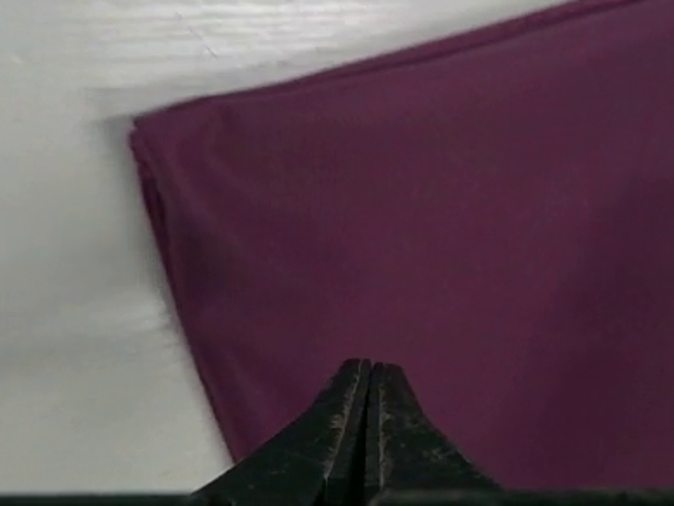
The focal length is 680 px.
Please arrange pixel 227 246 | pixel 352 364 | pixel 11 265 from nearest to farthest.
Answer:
1. pixel 352 364
2. pixel 11 265
3. pixel 227 246

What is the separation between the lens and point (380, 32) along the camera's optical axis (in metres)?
0.200

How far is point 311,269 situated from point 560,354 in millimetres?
120

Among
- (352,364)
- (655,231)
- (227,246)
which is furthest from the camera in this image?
(655,231)

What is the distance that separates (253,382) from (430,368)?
66 mm

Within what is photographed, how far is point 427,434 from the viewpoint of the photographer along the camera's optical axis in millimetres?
97

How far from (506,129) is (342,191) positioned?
0.214 feet

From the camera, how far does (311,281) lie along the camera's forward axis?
0.205m

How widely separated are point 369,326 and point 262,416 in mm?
44

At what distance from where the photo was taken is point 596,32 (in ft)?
0.782

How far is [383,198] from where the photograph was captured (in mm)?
212

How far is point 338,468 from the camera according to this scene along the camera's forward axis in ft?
0.277

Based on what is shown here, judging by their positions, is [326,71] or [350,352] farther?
[350,352]

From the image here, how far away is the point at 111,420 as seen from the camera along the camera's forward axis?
187 millimetres

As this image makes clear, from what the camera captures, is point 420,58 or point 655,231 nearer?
point 420,58

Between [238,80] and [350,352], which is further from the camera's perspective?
[350,352]

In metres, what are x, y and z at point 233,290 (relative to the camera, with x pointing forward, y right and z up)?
(0.195, -0.029, -0.011)

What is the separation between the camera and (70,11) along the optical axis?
0.534ft

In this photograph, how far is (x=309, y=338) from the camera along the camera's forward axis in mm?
209

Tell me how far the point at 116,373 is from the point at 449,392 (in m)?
0.116

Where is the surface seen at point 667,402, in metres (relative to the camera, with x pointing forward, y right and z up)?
(0.309, 0.159, -0.072)

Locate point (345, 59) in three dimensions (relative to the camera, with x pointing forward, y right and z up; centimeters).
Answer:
(19.7, 0.3, 5.4)

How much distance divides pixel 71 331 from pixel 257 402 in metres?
0.057
